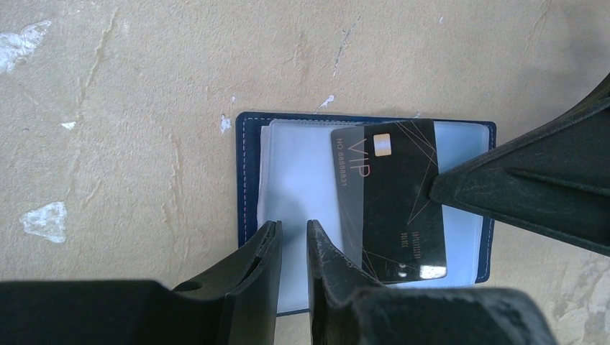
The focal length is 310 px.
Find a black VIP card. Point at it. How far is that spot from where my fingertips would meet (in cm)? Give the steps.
Where the fingertips would meet: at (293, 227), depth ≈ 14.8 cm
Black VIP card: at (386, 162), depth ≈ 16.0 cm
Ahead = object depth - fingertip depth = 16.0 - 14.8 = 1.2 cm
Right of the fingertips ≈ 4.8 cm
Down from the fingertips ≈ -3.2 cm
Total distance = √(ahead² + right² + down²) = √(1.2² + 4.8² + (-3.2)²) = 5.9 cm
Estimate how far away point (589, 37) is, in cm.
21.8
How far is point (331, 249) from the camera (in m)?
0.10
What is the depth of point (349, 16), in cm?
16.2
